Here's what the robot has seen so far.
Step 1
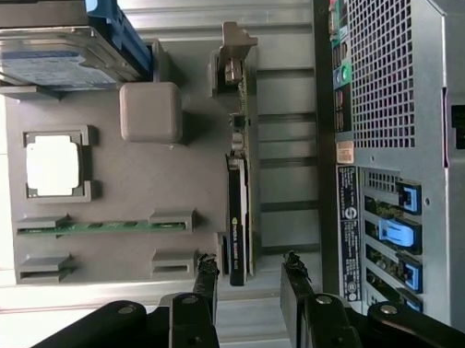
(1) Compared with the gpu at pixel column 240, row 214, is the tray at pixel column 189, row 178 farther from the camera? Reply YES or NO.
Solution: YES
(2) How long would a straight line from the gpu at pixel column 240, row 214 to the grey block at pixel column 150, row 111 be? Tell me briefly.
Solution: Best guess: 10.1 cm.
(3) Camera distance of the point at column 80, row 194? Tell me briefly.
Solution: 30.5 cm.
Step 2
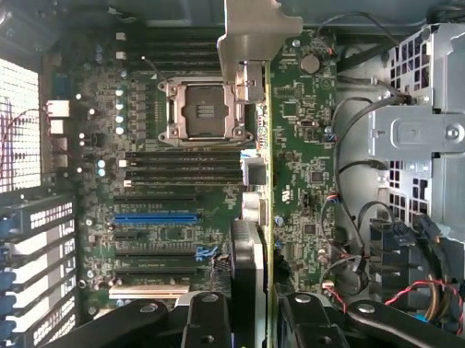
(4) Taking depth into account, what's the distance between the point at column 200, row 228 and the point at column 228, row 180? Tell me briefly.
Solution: Somewhere around 6.1 cm.
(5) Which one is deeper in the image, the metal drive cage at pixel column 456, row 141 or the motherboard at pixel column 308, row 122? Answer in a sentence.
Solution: The motherboard is the farther one.
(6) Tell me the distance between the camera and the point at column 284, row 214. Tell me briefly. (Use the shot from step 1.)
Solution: 33.0 cm, roughly.
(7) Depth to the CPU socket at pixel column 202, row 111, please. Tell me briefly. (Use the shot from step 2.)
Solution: About 39.2 cm.
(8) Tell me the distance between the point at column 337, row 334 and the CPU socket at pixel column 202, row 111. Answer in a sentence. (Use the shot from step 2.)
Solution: It comes to 33.0 cm.
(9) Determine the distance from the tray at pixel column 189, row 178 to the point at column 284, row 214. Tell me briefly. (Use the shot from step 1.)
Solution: Roughly 9.1 cm in a straight line.
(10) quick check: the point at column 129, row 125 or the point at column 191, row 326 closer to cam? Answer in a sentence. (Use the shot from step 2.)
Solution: The point at column 191, row 326 sits closer.
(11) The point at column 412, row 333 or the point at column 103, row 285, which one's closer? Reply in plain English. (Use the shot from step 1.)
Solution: The point at column 412, row 333, by the look of it.
